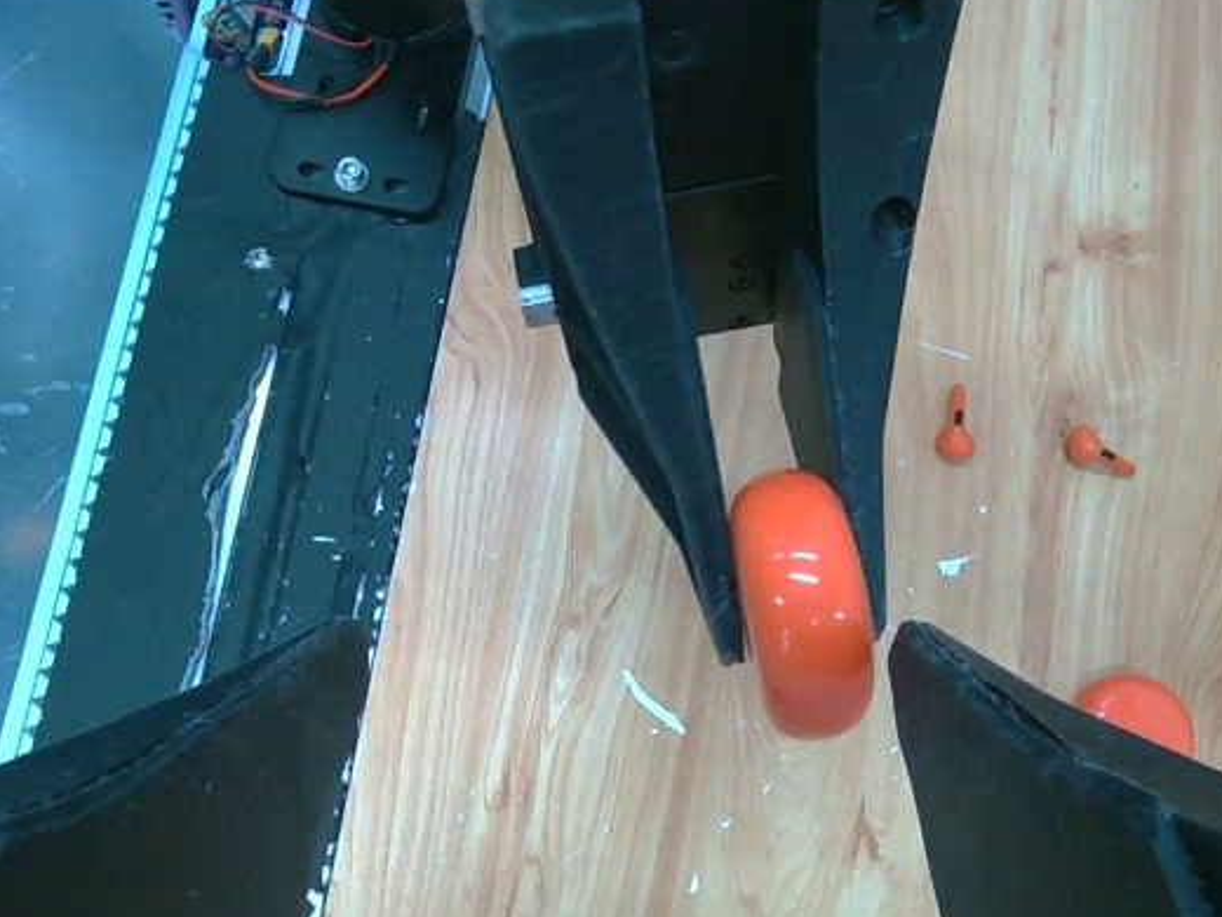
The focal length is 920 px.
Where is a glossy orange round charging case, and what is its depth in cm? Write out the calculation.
Pixel: (804, 596)
Endpoints: (781, 471), (830, 737)
Apparent span = √((830 - 781)² + (737 - 471)²) = 270 px
True span ≈ 4.8 cm
Depth = focal length · true span / apparent span = 920 · 4.8 / 270 = 16.4 cm
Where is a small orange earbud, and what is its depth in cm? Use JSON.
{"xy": [1086, 450], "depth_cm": 38.4}
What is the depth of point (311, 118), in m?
0.379
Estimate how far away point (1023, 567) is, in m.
0.385
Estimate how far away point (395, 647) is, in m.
0.358
